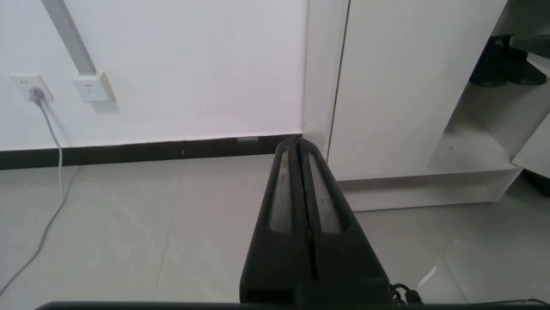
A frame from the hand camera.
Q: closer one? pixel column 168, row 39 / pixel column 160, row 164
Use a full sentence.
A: When pixel column 168, row 39 and pixel column 160, row 164 are compared by distance to the camera, the closer is pixel column 168, row 39.
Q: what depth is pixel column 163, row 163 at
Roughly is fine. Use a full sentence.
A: The camera is separated from pixel column 163, row 163 by 30 in.
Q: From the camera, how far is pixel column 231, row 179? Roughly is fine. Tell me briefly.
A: The scene depth at pixel column 231, row 179 is 29 in.
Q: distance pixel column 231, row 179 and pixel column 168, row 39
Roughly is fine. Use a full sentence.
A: The distance from pixel column 231, row 179 to pixel column 168, row 39 is 14 in.
